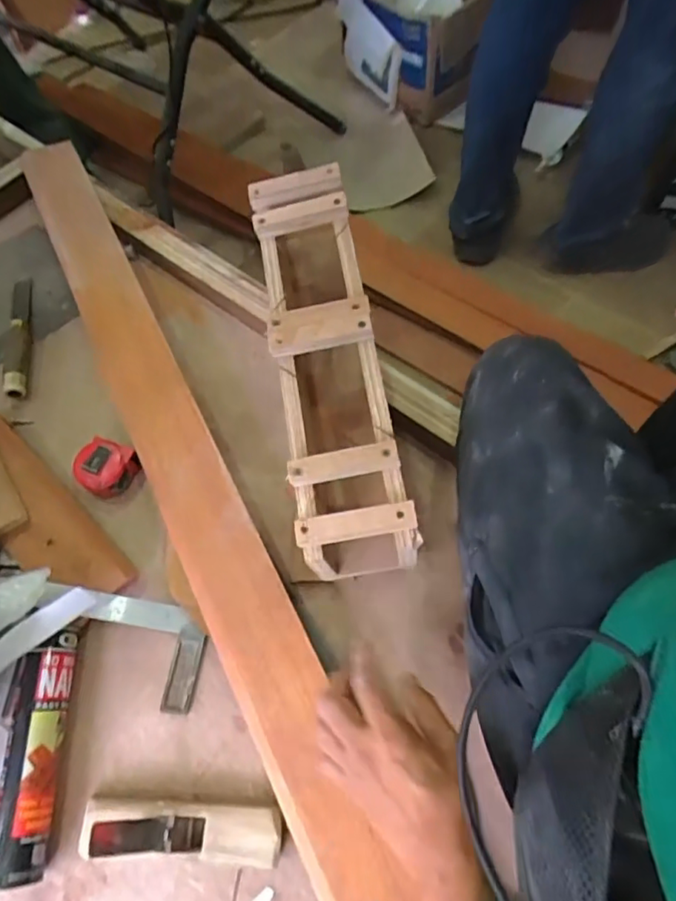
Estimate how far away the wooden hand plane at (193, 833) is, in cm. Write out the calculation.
Opposite edges: (81, 826), (282, 838)
Actual span ≈ 17.8 cm
Span in pixels = √((282 − 81)² + (838 − 826)²) = 201 px
Focal length ≈ 560 px
Distance = focal length × actual span ÷ span in pixels = 560 × 17.8 ÷ 201 = 49.6 cm
